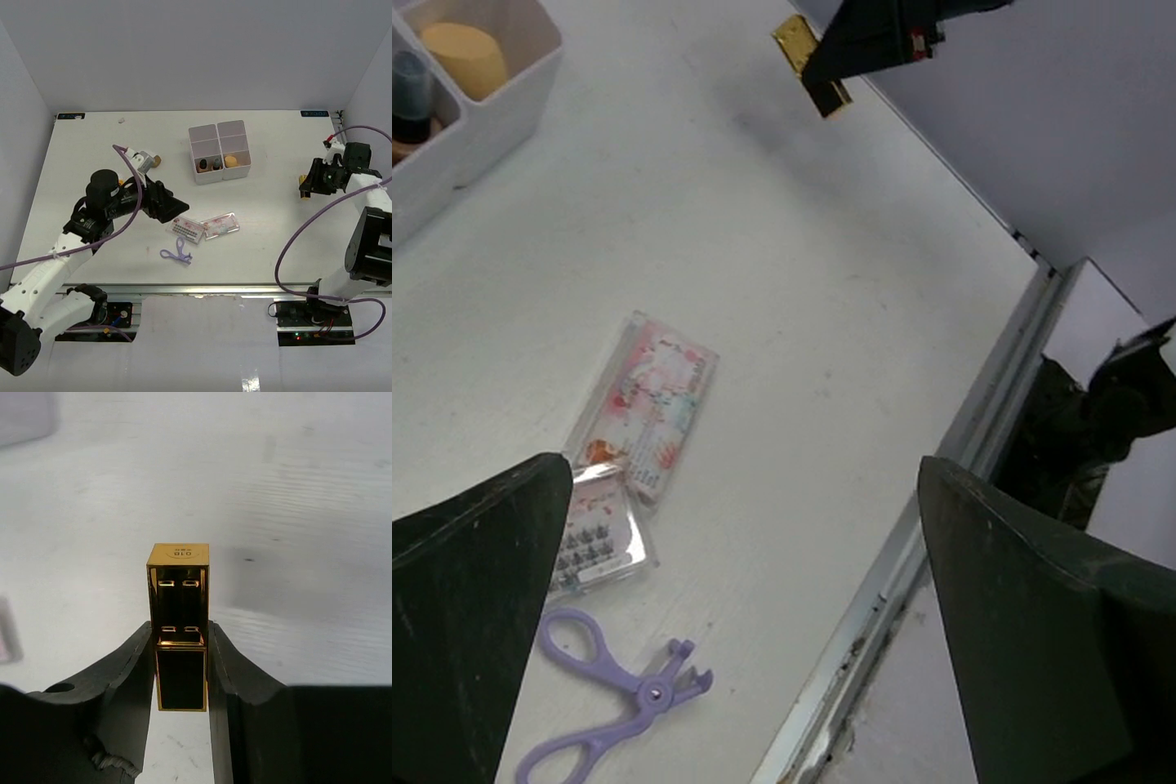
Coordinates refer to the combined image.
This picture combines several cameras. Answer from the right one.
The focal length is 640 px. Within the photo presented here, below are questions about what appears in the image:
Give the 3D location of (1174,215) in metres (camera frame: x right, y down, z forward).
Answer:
(0.408, -0.184, 0.679)

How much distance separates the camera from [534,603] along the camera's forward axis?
12.8 cm

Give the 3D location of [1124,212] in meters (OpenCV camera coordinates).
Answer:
(0.367, -0.195, 0.700)

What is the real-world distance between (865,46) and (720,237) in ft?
0.544

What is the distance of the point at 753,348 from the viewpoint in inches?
18.03

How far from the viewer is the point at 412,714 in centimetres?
8.5

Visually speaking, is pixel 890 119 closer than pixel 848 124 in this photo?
No

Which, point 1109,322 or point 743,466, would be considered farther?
point 1109,322

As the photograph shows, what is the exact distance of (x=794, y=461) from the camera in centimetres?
43.9

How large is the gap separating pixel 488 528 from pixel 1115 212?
756 mm

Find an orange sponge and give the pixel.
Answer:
(466,50)

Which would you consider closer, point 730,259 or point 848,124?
point 730,259

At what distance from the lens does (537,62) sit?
368mm

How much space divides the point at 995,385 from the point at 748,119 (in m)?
0.320

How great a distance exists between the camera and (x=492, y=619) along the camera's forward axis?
0.357 feet

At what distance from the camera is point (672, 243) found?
1.502ft

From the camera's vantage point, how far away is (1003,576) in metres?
0.097
